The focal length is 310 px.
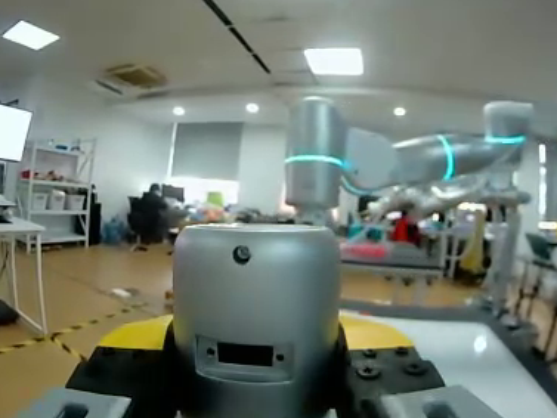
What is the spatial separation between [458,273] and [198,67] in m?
4.857

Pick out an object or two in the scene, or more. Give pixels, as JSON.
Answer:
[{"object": "probe", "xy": [257, 367]}]

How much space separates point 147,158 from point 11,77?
2995 millimetres

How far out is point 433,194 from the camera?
1.624m

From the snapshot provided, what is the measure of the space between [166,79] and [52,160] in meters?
2.205

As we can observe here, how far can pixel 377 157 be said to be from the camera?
58.3 centimetres

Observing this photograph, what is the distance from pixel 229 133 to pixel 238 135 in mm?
167

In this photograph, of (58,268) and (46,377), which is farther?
(58,268)

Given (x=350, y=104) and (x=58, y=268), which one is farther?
(x=350, y=104)

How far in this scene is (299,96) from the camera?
164.51 inches

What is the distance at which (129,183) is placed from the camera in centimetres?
513.6

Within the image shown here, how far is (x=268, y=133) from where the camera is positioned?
517.4 centimetres

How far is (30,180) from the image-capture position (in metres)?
3.186

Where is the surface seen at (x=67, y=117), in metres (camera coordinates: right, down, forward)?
(-3.319, -1.391, 3.962)

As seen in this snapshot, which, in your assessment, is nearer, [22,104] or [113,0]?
[113,0]

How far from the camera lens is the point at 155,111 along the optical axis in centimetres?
492.6

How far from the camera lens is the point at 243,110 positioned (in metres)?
4.812

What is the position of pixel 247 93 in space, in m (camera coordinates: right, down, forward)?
(-0.433, -1.637, 4.235)
